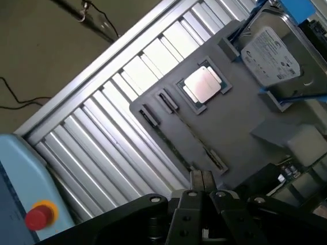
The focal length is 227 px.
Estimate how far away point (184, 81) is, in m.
0.321
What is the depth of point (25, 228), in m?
0.313
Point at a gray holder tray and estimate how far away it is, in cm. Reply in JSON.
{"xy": [248, 116], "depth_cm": 33.4}
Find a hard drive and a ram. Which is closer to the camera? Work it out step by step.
Hard drive: at (276, 58), depth ≈ 24.0 cm
Ram: at (193, 136), depth ≈ 33.4 cm
Depths: 24.0 < 33.4
Closer to the camera: hard drive
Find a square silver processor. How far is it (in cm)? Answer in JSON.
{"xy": [202, 83], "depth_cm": 31.9}
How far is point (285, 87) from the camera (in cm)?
26.8
